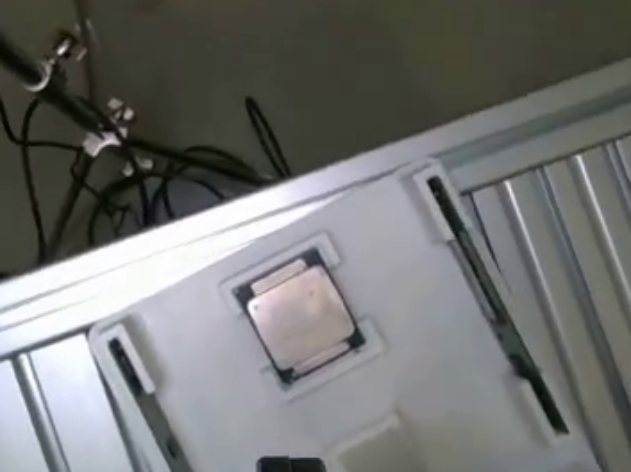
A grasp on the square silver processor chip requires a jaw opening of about 4.3 centimetres.
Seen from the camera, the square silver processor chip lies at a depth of 33.2 centimetres.
